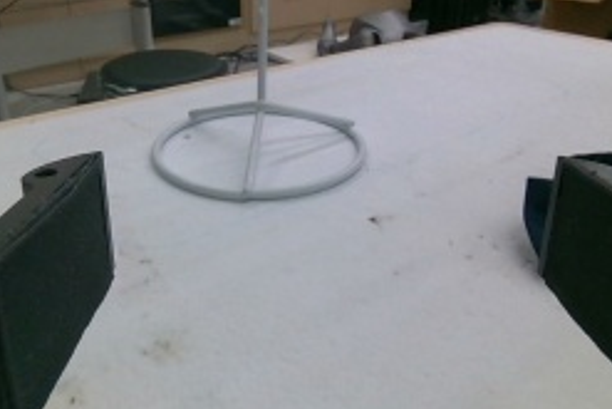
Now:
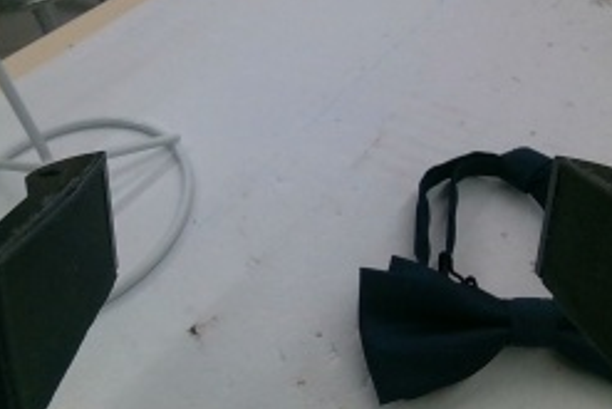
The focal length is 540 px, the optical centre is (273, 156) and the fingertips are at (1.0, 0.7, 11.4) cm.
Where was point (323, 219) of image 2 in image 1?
[477, 182]
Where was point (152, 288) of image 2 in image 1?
[335, 195]
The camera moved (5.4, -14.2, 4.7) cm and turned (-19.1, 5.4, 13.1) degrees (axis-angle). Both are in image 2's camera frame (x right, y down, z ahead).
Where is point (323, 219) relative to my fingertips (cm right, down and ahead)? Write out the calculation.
Match in image 1: (477, 182)
Lens distortion: small
Without the rotation = (477, 182) rotated by (19.1, -5.4, -13.1) degrees = (410, -42)
Shift in y = -42 - 219 = -261 px
Pixels from centre = -42 - 156 = -198 px
Depth = (focal length * move down - pixels from centre * move ahead) / shift = (540 * (-14.2) - (-198) * 4.7) / (-261) = (-7668 - (-930.6)) / (-261) = -6737.4 / (-261) = 25.8 cm
Right of the camera = (x - centre x) * depth / focal length = (323 - 273) * 25.8 / 540 = 2.4 cm
Down from the camera = (y - centre y) * depth / focal length = (219 - 156) * 25.8 / 540 = 3.0 cm
From the fingertips = (right, down, depth) - fingertips = (2.4, 3.0, 25.8) - (1.0, 0.7, 11.4) = (1.4, 2.3, 14.4) cm
Is that point where the fingertips would close? no
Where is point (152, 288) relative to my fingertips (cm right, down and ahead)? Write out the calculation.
Match in image 1: (335, 195)
Lens distortion: small
Without the rotation = (335, 195) rotated by (19.1, -5.4, -13.1) degrees = (271, 4)
Shift in y = 4 - 288 = -284 px
Pixels from centre = 4 - 156 = -152 px
Depth = (focal length * move down - pixels from centre * move ahead) / shift = (540 * (-14.2) - (-152) * 4.7) / (-284) = (-7668 - (-714.4)) / (-284) = -6953.6 / (-284) = 24.5 cm
Right of the camera = (x - centre x) * depth / focal length = (152 - 273) * 24.5 / 540 = -5.5 cm
Down from the camera = (y - centre y) * depth / focal length = (288 - 156) * 24.5 / 540 = 6.0 cm
From the fingertips = (right, down, depth) - fingertips = (-5.5, 6.0, 24.5) - (1.0, 0.7, 11.4) = (-6.5, 5.3, 13.1) cm
Is that point where the fingertips would close? no
